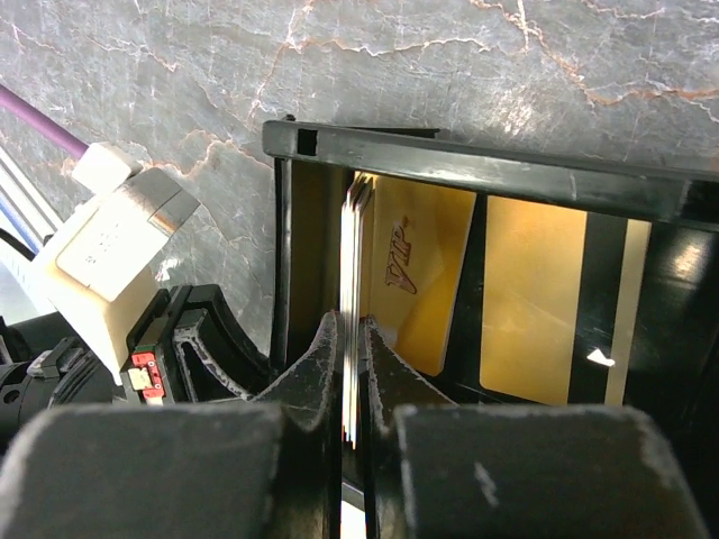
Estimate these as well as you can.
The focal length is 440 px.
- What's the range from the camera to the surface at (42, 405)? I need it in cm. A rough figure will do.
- 18 cm.
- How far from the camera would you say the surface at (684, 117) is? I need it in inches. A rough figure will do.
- 5 in.
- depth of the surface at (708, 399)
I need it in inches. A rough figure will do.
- 6 in.
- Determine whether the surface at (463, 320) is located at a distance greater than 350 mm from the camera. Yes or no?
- No.
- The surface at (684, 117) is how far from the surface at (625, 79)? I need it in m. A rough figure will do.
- 0.02 m.
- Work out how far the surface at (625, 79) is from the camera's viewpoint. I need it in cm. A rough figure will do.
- 14 cm.
